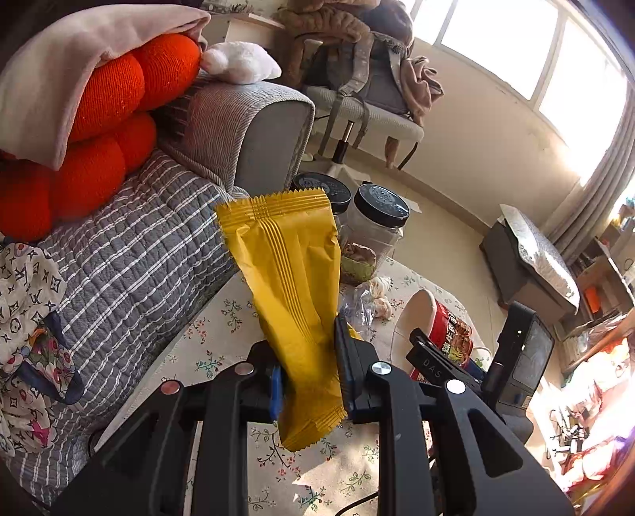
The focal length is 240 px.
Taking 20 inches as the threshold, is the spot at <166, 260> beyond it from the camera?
No.

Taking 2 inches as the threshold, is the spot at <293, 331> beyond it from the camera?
Yes.

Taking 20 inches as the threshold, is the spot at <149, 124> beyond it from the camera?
No.

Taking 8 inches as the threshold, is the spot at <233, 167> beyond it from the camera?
Yes.

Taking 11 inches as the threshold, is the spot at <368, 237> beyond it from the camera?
Yes.

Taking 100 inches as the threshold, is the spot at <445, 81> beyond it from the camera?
No.

